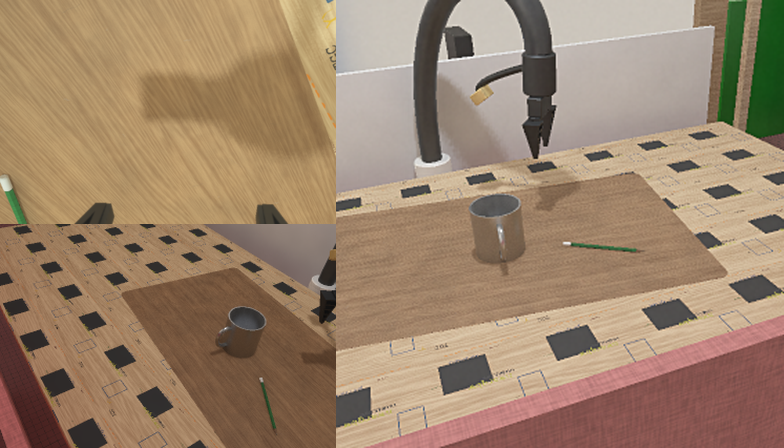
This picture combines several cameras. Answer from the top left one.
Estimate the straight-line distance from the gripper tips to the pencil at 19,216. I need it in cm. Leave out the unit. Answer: 23.4
